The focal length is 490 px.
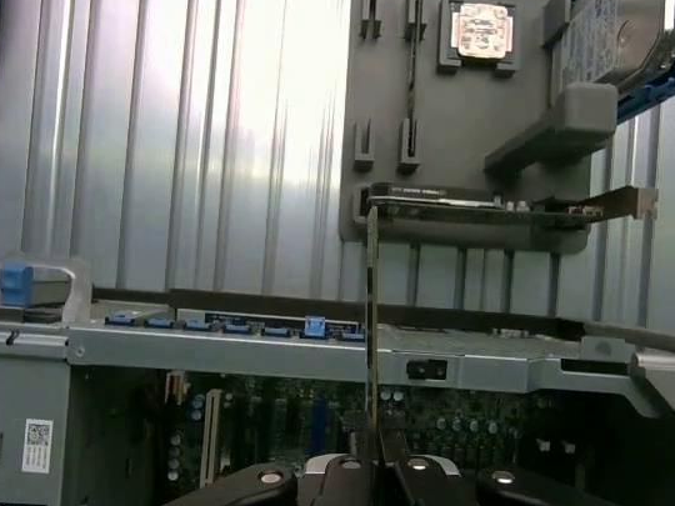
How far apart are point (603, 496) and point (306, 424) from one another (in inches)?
8.89

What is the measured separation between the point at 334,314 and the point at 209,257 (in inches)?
4.42

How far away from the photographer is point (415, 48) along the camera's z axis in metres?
0.40

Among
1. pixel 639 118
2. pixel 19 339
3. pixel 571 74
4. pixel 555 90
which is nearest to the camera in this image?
pixel 19 339

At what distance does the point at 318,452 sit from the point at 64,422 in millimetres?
197

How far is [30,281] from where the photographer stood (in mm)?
245

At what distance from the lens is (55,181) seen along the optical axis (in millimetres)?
405

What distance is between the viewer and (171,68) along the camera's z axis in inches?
16.27

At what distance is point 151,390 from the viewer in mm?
319

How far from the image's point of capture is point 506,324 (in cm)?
38.8

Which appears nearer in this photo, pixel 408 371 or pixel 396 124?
pixel 408 371

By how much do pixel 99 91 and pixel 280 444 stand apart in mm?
322

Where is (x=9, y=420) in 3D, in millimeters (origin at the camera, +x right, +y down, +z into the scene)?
(-159, 81, 234)

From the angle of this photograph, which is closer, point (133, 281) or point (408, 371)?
point (408, 371)

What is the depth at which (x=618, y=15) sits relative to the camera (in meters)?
0.31

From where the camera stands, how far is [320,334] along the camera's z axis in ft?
0.86

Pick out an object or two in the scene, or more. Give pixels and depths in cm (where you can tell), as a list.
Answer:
- case wall (320, 342): 24.6 cm
- ram (371, 307)
- tray (445, 119): 40.5 cm

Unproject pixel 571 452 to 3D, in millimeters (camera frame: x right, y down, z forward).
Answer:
(187, 159, 380)
